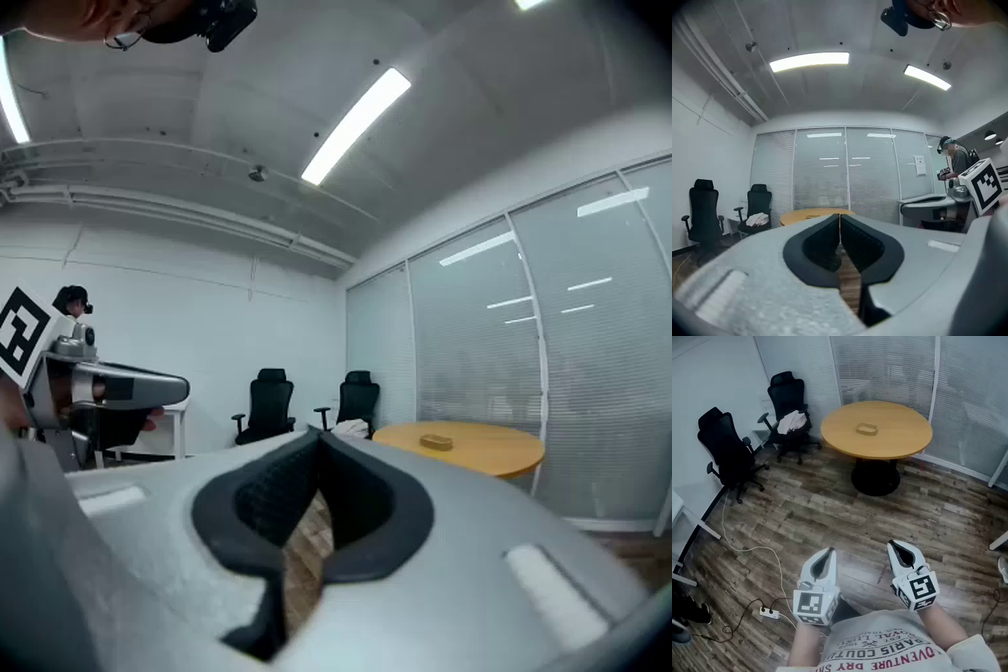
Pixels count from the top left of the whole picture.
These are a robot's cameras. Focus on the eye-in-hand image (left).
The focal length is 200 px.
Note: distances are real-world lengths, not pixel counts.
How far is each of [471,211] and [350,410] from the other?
2.481 meters

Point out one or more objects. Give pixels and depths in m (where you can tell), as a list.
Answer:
- container [435, 444]: 0.920 m
- tabletop [490, 451]

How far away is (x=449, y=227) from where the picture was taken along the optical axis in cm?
173.3

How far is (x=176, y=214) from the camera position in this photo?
1.633m

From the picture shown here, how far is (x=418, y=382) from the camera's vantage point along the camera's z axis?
1897 mm

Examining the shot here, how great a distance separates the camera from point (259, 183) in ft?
6.827

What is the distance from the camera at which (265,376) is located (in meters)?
2.311

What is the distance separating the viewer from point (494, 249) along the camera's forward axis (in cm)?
138.0

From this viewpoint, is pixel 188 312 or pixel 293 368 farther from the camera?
pixel 293 368

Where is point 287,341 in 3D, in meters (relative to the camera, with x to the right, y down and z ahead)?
(-0.658, 0.082, 2.667)

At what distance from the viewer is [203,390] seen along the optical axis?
198.8cm

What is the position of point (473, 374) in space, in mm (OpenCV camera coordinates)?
(1140, 320, 1472)

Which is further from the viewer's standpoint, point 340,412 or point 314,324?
point 314,324

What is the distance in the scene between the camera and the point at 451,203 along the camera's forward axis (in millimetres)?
1692

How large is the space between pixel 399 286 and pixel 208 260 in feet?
8.011

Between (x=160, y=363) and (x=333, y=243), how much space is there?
299.0 centimetres

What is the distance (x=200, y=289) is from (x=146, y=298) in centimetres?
67.4
